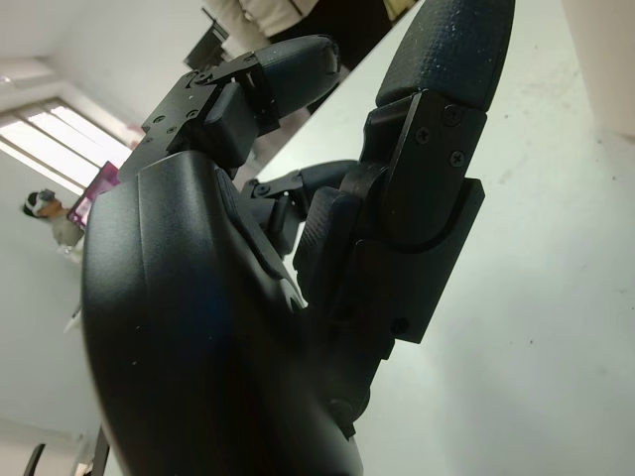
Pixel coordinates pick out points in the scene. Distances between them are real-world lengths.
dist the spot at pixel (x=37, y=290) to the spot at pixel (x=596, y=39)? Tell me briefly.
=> Roughly 1034 mm in a straight line.
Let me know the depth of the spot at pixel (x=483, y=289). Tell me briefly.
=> Looks like 92 mm.
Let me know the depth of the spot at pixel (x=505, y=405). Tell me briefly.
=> 72 mm, roughly.
